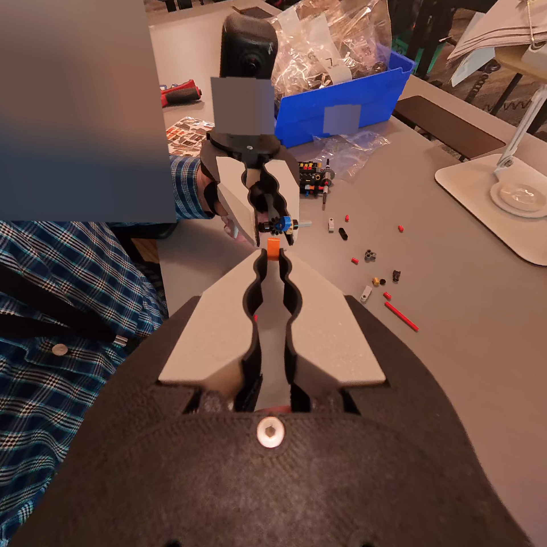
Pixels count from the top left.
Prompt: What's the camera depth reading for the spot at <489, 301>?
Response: 295 millimeters

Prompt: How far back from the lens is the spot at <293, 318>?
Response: 85 millimeters

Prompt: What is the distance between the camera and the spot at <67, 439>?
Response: 203 millimeters

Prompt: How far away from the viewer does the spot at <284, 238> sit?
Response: 376 millimeters

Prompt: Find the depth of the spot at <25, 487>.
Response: 186 millimeters

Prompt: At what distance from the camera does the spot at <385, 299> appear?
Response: 308 millimeters

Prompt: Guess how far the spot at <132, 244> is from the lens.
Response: 451 millimeters

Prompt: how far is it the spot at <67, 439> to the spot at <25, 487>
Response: 36 millimeters

